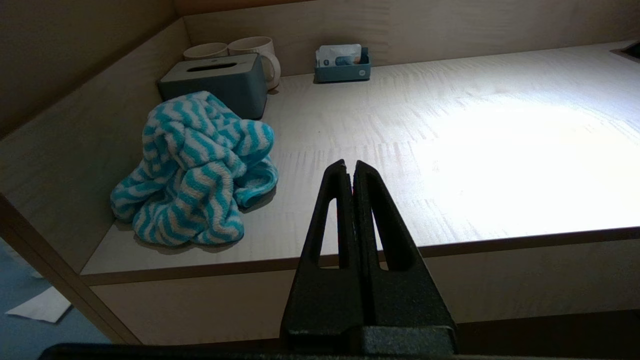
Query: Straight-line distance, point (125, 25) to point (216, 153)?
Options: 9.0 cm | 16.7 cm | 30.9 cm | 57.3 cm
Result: 30.9 cm
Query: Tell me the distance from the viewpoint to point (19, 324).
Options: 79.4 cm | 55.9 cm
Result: 55.9 cm
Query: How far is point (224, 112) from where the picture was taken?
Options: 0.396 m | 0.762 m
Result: 0.396 m
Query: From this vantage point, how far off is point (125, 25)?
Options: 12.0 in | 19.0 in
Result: 19.0 in
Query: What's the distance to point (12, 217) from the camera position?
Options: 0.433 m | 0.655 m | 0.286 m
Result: 0.286 m
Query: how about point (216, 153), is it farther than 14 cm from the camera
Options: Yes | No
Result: Yes
